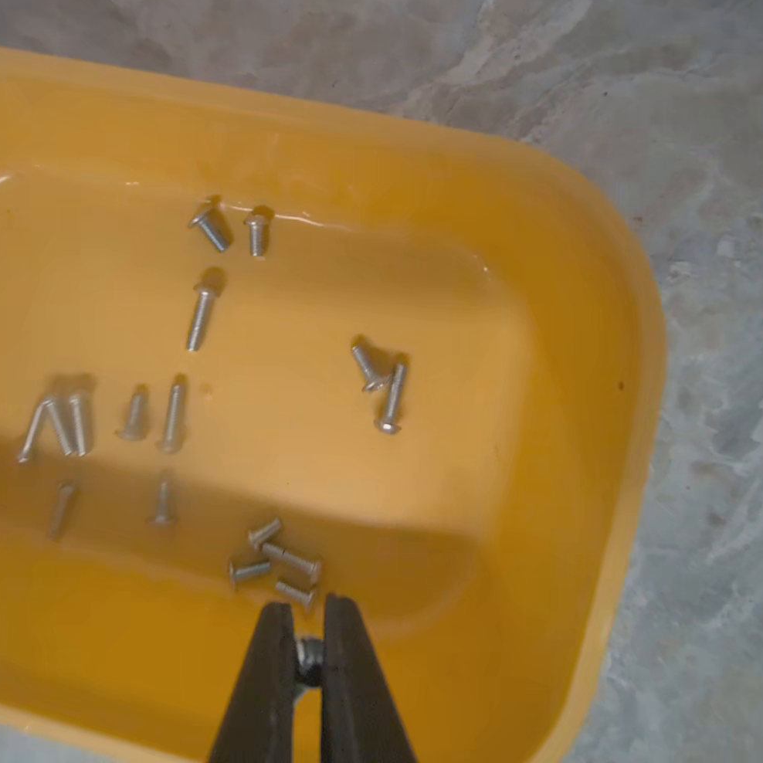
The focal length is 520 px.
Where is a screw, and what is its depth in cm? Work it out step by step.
Location: (274, 552)
Endpoints: (267, 541), (321, 574)
Apparent size = √((321 − 267)² + (574 − 541)²) = 63 px
Real size ≈ 2.3 cm
Distance from the camera = focal length × real size / apparent size = 520 × 2.3 / 63 = 19.0 cm
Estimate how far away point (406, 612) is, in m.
0.20
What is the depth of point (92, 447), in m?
0.21
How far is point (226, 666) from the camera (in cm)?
17.6
